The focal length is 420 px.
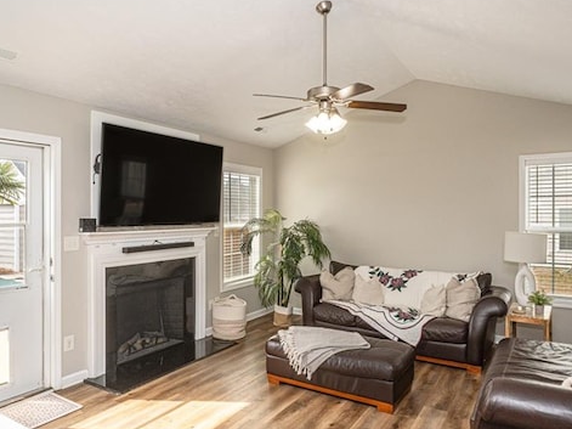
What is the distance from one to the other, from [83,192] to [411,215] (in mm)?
3715

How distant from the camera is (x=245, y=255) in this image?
5.85 meters

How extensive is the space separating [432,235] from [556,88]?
2068 mm

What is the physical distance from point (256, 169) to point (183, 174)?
5.47ft

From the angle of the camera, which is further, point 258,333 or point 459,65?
point 258,333

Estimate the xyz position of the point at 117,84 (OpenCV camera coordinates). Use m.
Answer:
(-1.43, -1.10, 3.66)

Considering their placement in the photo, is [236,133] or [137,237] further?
[236,133]

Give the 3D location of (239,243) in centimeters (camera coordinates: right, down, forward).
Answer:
(-63, 40, 585)

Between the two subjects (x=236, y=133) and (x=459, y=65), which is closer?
(x=459, y=65)

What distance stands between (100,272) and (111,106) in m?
1.54

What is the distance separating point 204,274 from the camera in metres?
5.10

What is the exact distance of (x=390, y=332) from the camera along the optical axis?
4.37 m

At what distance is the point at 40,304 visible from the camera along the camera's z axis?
3628mm

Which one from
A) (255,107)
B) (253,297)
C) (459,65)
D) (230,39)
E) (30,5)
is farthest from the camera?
(253,297)

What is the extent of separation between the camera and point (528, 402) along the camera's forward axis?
180cm

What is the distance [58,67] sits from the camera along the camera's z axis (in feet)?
10.6

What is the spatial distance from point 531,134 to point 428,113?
118 cm

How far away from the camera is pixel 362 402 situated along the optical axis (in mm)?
3289

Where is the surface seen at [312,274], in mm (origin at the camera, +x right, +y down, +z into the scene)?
(394, 872, 6172)

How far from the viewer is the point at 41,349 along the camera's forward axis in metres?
3.64

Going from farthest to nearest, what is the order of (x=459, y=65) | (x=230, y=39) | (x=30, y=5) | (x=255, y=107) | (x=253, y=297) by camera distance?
(x=253, y=297) > (x=255, y=107) > (x=459, y=65) > (x=230, y=39) > (x=30, y=5)

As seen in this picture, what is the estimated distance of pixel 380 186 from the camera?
218 inches

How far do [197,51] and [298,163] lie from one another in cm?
297
